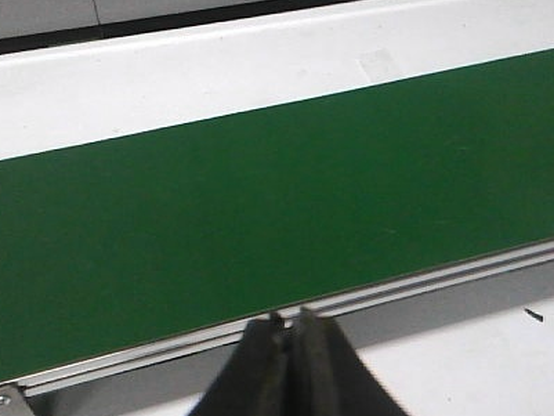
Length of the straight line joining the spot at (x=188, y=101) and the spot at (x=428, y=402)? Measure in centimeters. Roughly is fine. 30 centimeters
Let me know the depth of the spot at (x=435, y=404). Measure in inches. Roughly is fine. 15 inches
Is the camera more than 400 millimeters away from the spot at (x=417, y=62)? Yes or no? yes
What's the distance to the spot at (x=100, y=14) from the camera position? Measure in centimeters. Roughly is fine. 59 centimeters
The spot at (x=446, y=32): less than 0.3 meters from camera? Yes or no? no
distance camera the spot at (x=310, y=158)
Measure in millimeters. 415 millimeters
